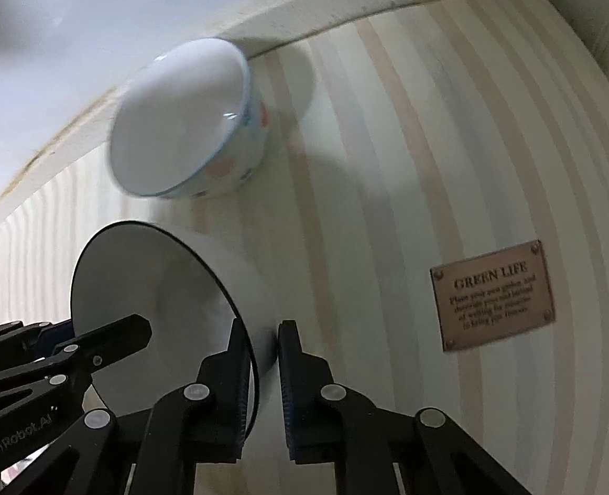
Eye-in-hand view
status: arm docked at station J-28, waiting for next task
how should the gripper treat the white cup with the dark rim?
grip the rim gently, don't squeeze hard
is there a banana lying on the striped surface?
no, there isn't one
how far between the brown label near (x=492, y=301) and the spot at pixel (x=485, y=375)
[cm]
4.3 centimetres
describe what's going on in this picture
a black robot gripper is at a white cup or bowl with a dark rim, over a pale striped surface. another white cup with a blue rim and a colourful pattern sits just beyond it. a brown patch reading "green life" is off to the right.
The spot at pixel (x=235, y=99) to the spot at pixel (x=351, y=114), how far? [cm]
9.4 centimetres
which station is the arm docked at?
the arm is docked at station J-28.
